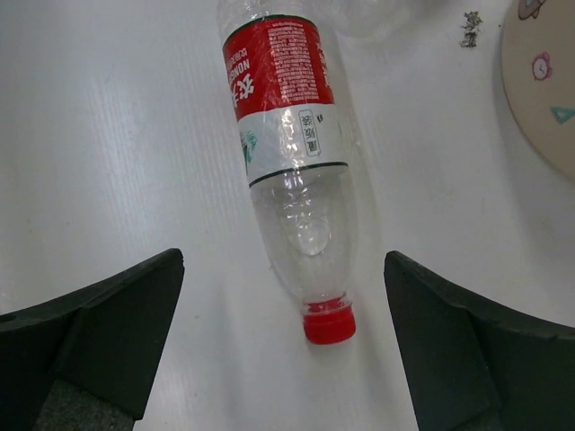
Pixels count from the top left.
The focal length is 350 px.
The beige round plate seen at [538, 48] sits 20.7 cm from the camera.
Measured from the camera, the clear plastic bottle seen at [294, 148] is 19.5 cm away.
